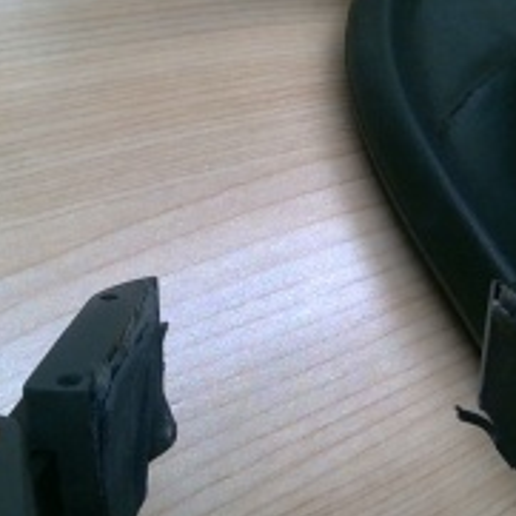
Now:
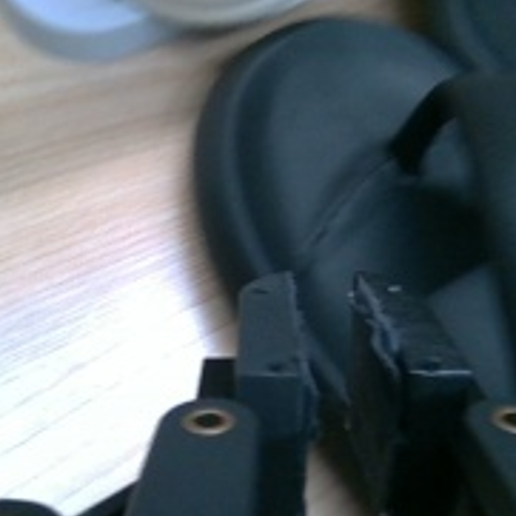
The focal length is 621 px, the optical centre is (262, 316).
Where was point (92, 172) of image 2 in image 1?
[252, 32]
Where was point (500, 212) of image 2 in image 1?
out of view
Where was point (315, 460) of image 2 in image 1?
[429, 306]
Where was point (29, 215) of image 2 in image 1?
[196, 57]
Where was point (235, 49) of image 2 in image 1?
out of view
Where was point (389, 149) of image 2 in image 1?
out of view
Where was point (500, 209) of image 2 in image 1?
out of view
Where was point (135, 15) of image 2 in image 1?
out of view
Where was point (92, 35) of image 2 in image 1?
out of view
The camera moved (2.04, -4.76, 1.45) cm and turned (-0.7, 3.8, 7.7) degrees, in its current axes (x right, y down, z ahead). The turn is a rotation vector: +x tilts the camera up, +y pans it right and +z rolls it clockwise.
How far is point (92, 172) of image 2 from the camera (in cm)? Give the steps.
Match in image 1: (252, 32)
Lens distortion: small
Corrected for the turn = (252, 32) rotated by (0.7, -3.8, -7.7) degrees = (172, 28)
Shift in y = 28 - 172 = -144 px
Pixels from centre = 28 - 316 = -288 px
Depth = (focal length * move down - pixels from centre * move ahead) / shift = (621 * (-4.76) - (-288) * 1.45) / (-144) = (-2955.96 - (-417.6)) / (-144) = -2538.36 / (-144) = 17.6 cm
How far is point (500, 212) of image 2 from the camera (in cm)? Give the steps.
Match in image 1: out of view, so can't triangulate
Estimated depth: about 13.6 cm
